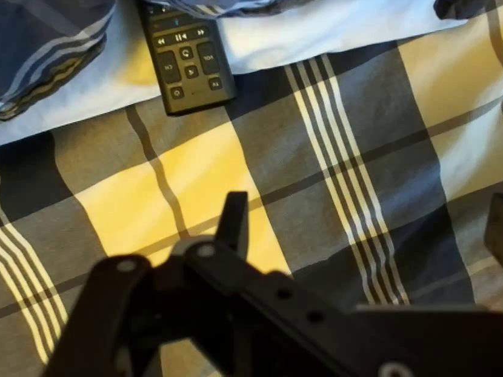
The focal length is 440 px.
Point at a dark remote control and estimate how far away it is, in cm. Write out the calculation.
Pixel: (182, 36)
Edge pixels: (152, 60), (220, 41)
Apparent size = √((220 - 152)² + (60 - 41)²) = 71 px
True size ≈ 4.7 cm
Depth = focal length × true size / apparent size = 440 × 4.7 / 71 = 29.1 cm
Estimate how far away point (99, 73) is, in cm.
31.7
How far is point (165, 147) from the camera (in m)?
0.391
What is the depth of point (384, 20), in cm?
35.0
